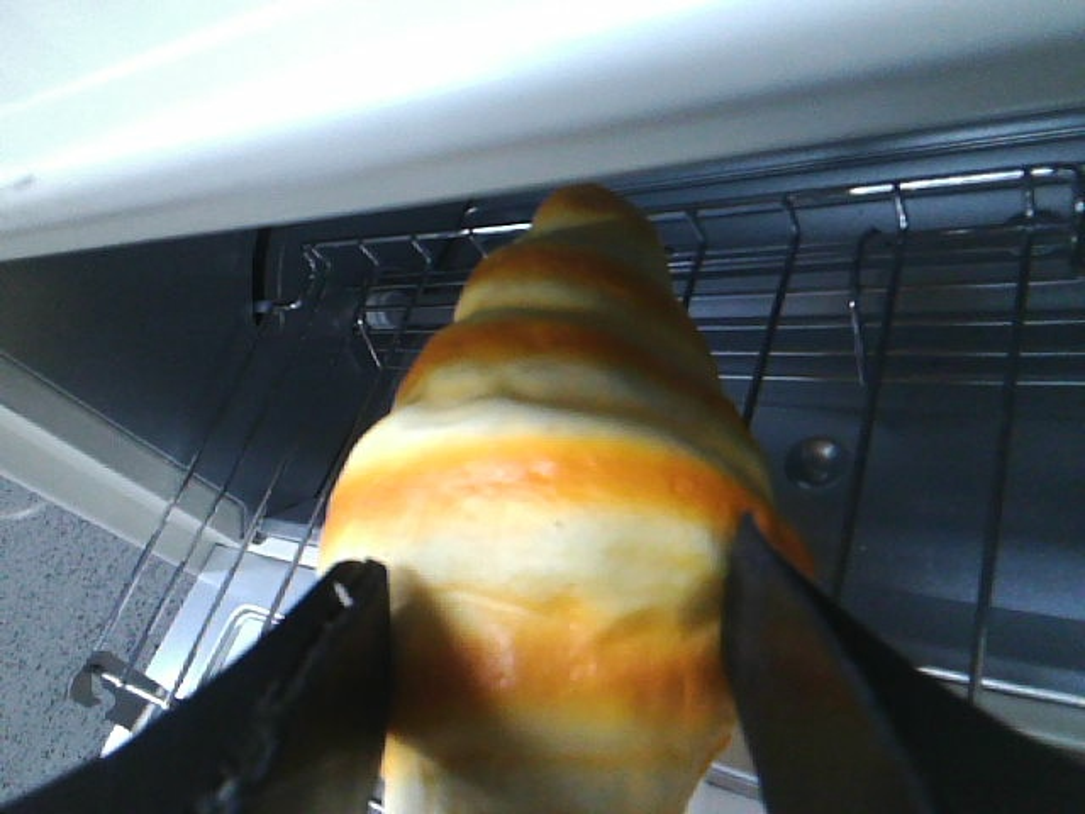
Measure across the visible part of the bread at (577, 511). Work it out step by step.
Physical span ≈ 5.7 cm
Opposite edges: (385, 562), (762, 463)
Span in the image = √((762 − 385)² + (562 − 463)²) = 390 px
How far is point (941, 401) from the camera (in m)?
0.224
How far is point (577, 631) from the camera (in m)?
0.100
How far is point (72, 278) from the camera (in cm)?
23.3
